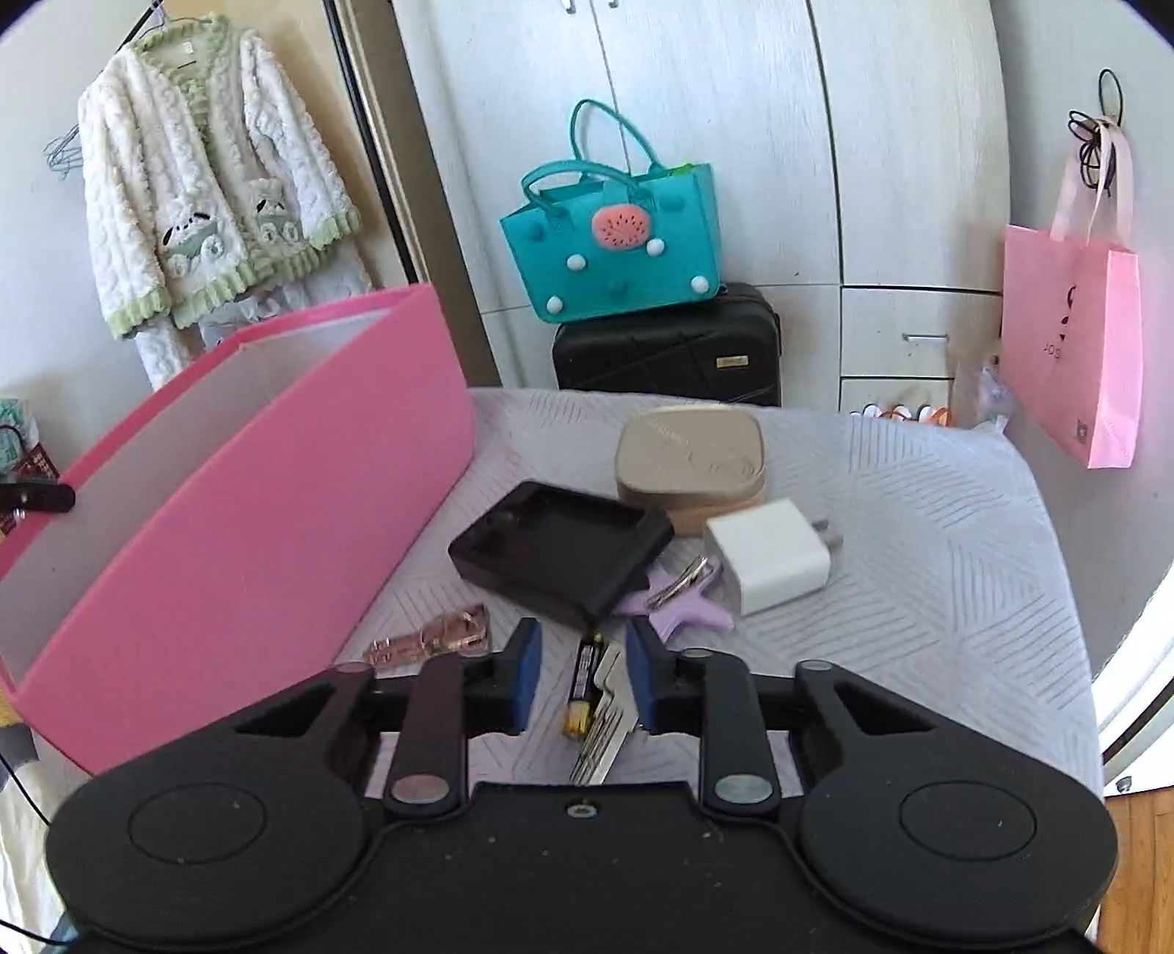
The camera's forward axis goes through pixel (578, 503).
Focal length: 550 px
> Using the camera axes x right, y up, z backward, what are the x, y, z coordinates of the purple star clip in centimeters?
(4.0, -4.0, -20.4)
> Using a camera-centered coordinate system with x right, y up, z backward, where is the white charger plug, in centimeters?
(7.6, -1.8, -20.6)
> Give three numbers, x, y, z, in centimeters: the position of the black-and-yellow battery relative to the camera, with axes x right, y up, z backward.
(0.1, -6.5, -19.2)
